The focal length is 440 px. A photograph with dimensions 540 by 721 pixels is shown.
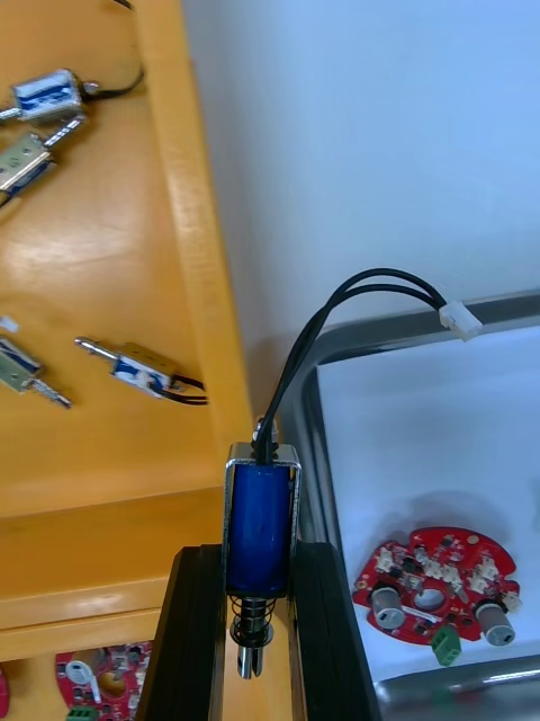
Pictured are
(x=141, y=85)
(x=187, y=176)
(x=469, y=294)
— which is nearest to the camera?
(x=187, y=176)

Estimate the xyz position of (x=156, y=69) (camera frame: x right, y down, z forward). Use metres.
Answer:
(-0.036, -0.098, 0.153)

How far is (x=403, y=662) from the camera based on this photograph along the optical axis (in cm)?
27.5

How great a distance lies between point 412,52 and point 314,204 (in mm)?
85

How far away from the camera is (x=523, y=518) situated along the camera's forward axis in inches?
10.12

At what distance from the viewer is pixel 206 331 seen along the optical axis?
17.1 centimetres

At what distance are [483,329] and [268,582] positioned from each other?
0.191 metres

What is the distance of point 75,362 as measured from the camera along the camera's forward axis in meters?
0.239

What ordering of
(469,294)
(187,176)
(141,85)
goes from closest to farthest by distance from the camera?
1. (187,176)
2. (141,85)
3. (469,294)

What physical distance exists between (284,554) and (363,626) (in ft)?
0.716

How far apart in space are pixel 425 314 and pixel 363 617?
19.1 cm

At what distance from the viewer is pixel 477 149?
22.1 cm

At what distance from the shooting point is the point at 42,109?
0.665 ft

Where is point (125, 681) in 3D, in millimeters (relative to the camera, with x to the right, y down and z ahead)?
(-82, 202, 267)

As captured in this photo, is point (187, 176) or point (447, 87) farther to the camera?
point (447, 87)

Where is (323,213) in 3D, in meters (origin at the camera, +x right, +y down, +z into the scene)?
(0.033, -0.070, 0.226)

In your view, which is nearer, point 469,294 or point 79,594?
point 79,594

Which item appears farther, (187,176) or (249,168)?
(249,168)

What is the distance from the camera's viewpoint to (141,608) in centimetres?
19.4

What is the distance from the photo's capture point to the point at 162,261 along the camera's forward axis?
9.03 inches

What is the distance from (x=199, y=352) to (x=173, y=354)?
0.070m

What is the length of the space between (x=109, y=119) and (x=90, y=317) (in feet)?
0.324

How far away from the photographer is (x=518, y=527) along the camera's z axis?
25.8cm
